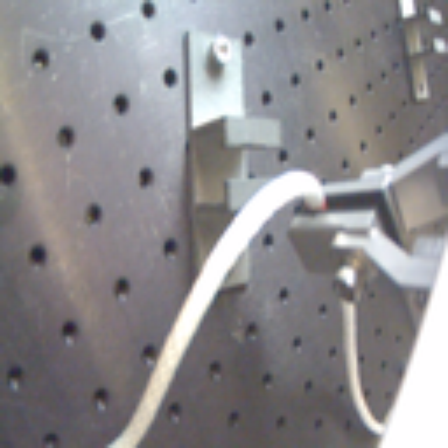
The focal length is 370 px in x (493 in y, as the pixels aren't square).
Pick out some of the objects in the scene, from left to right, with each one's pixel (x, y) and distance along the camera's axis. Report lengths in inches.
- gray metal bracket: [222, 138], 5.3 in
- small metal bracket: [414, 22], 10.8 in

